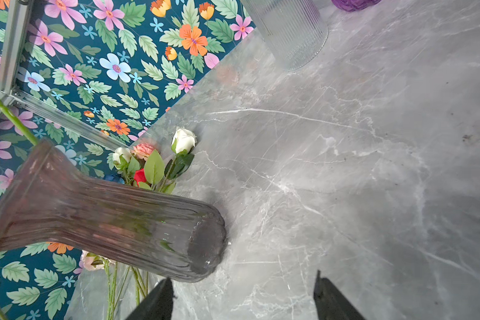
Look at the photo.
Input: With only the camera's flash lighting them and equally reflective surfaces, which should I tell someone will look dimmer, the white rosebud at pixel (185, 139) or the vase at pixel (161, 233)?
A: the white rosebud B: the vase
Output: A
Input: A gripper starting at the camera moves straight at a fixed speed. Which of the white rosebud or the vase takes less time to reach?
A: the vase B: the white rosebud
Output: A
Input: With image rows numbered from the top starting at zero, is the row number of the vase smaller than that of the white rosebud?
A: no B: yes
Output: A
